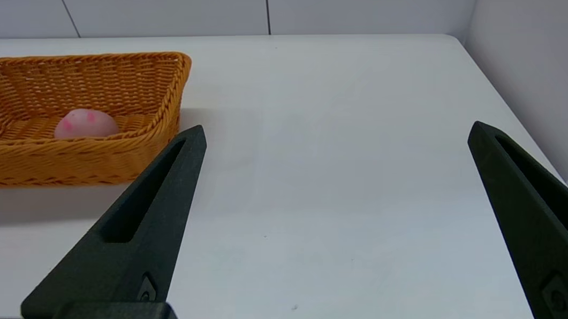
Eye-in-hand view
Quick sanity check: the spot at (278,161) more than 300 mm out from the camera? Yes.
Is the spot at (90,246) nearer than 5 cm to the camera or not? No.
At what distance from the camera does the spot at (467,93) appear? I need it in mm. Approx. 507 mm.
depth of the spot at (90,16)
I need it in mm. Approx. 736 mm.
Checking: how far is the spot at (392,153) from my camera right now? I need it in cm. Approx. 42.2 cm.
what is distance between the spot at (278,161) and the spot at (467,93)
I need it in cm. Approx. 31.6 cm.
